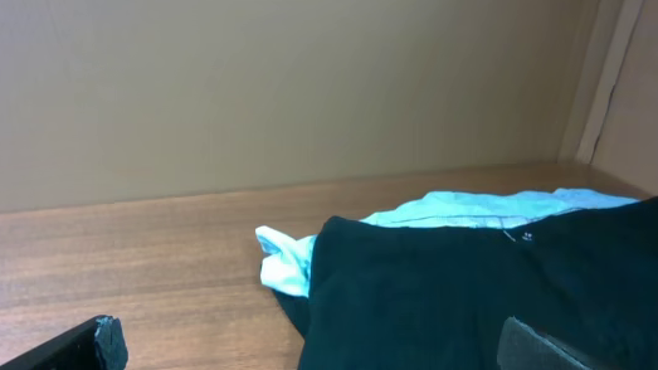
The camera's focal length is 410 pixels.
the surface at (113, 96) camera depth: 53.6 cm.
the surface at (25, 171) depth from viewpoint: 55.7 cm.
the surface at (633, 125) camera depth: 61.1 cm.
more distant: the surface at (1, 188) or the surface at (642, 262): The surface at (1, 188).
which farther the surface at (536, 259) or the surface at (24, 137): The surface at (24, 137).
